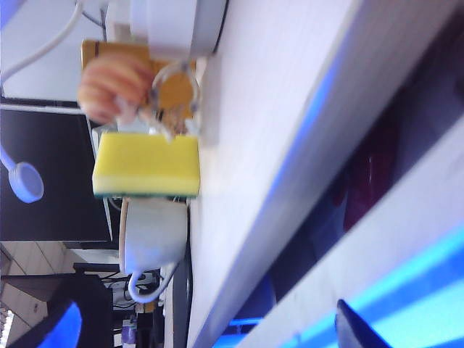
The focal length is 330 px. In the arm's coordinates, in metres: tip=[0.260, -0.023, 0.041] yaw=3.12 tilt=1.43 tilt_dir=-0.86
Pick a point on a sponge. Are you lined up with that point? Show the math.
Sponge: at (135, 164)
Where the gripper would land, going straight down: (292, 301)
Gap right in the image ≈ -0.220 m
Gap up in the image ≈ 0.104 m
Image right, in the arm's axes = (cos(yaw), sin(yaw)) = (cos(3.12), sin(3.12)) = (-1.000, 0.022)
Image up, in the arm's axes = (-sin(yaw), cos(yaw)) = (-0.022, -1.000)
Move = gap right · image right + gap up · image up = -0.220 · (-1.000, 0.022) + 0.104 · (-0.022, -1.000) = (0.218, -0.109) m
Goal = tip + move = (0.260, -0.023) + (0.218, -0.109) = (0.478, -0.132) m
Length of the move = √(0.218² + (-0.109)²) = 0.244 m
Lined up (within 0.02 m)? 0.244 ≥ 0.02, so no
